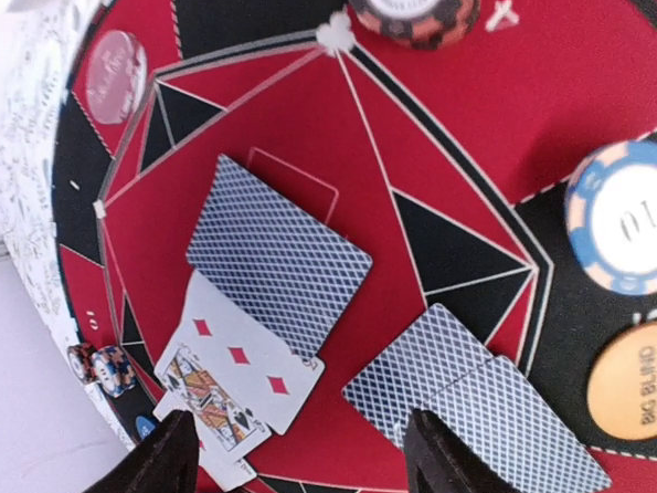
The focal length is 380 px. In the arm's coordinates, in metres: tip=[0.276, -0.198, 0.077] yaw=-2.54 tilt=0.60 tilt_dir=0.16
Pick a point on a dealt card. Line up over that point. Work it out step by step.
Dealt card: pixel (437, 352)
Where the gripper would land: (382, 344)
Error right in the picture ≈ 0.023 m
Error up in the picture ≈ 0.002 m
Picture right, in the arm's axes = (cos(yaw), sin(yaw)) = (cos(-2.54), sin(-2.54)) = (-0.824, -0.566)
Picture up, in the arm's axes = (-sin(yaw), cos(yaw)) = (0.566, -0.824)
Move = error right * picture right + error up * picture up = 0.023 * (-0.824, -0.566) + 0.002 * (0.566, -0.824) = (-0.018, -0.015) m
New position = tip + move = (0.276, -0.198) + (-0.018, -0.015) = (0.258, -0.213) m
Distance to move = sqrt((-0.018)^2 + (-0.015)^2) = 0.023 m
Lined up before the move (within 0.02 m)? 0.023 >= 0.02, so no
